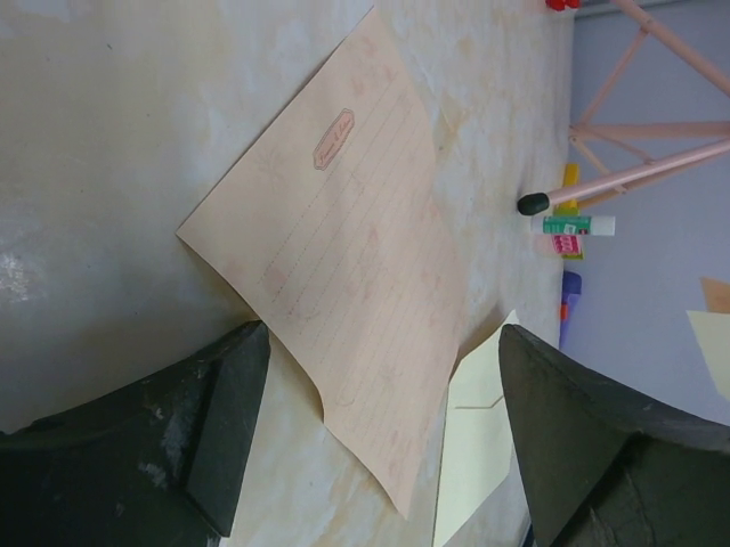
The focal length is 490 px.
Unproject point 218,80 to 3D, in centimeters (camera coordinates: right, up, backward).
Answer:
(-4.0, 5.3, -13.5)

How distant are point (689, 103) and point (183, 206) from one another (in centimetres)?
83.8

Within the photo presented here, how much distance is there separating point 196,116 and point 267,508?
126 millimetres

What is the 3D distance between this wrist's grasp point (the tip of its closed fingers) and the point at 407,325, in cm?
10.3

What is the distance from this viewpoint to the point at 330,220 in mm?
185

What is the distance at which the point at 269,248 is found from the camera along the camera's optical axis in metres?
0.157

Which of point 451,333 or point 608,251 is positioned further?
point 608,251

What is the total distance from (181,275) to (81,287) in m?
0.026

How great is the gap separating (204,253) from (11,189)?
48 millimetres

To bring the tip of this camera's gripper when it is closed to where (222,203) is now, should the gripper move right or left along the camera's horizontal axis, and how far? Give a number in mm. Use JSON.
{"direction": "left", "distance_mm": 43}

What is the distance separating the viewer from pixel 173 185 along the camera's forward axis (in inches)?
4.91

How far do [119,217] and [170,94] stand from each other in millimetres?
34

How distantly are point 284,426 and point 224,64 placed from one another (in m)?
0.117

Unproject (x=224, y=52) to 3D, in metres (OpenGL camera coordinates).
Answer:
(-0.039, 0.061, -0.136)

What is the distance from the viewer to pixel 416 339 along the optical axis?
26.3cm

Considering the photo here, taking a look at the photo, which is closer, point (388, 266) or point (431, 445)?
point (388, 266)

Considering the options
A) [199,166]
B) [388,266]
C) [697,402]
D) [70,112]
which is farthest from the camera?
[697,402]

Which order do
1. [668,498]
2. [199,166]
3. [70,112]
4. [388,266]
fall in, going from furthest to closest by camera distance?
[388,266], [199,166], [70,112], [668,498]

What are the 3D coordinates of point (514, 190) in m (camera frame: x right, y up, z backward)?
(0.138, 0.076, -0.449)

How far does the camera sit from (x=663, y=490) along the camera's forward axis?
2.40 inches

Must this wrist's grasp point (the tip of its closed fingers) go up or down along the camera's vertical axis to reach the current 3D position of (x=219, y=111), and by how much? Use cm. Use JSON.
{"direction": "up", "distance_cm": 6.4}

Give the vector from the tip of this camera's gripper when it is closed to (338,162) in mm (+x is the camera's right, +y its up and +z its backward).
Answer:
(-14, 61, -37)

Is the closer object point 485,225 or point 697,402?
point 485,225

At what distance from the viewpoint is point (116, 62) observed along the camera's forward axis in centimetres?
10.9

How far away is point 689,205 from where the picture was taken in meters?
0.738

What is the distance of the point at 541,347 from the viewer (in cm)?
11.7

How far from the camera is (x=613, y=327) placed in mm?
811
